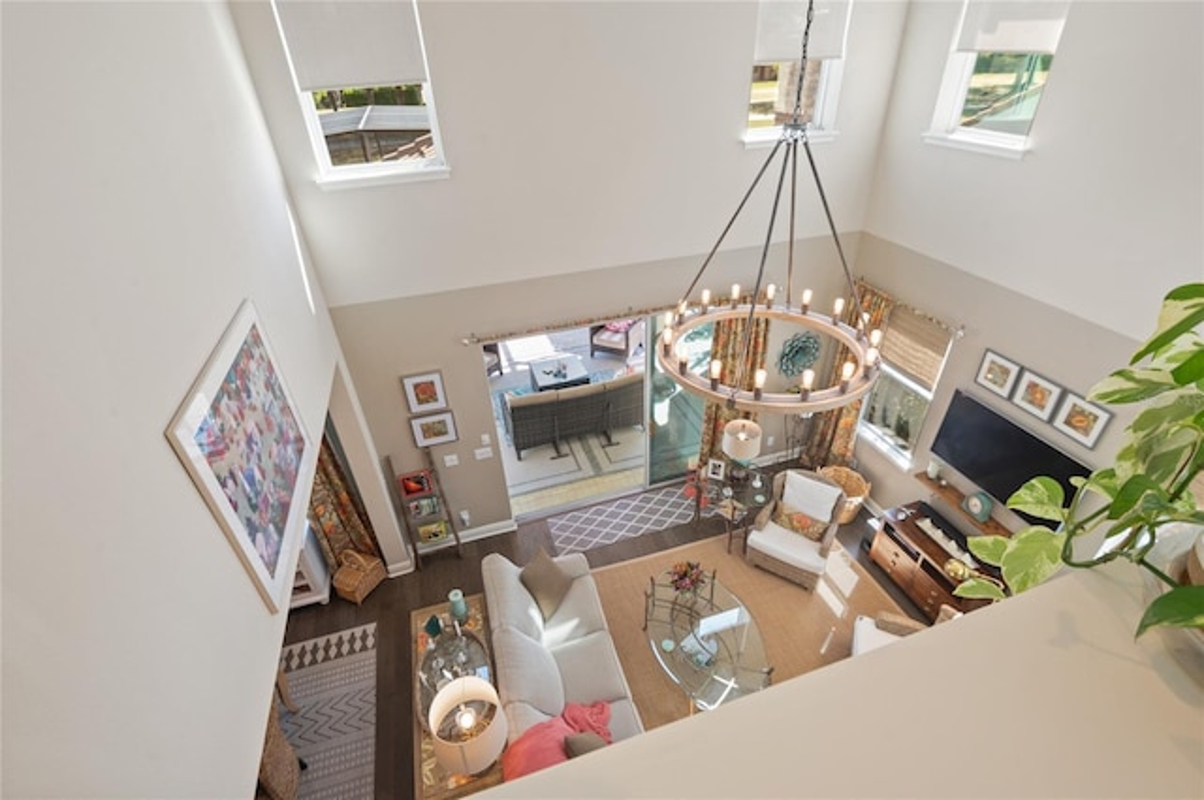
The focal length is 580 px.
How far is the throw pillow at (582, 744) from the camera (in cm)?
345.1
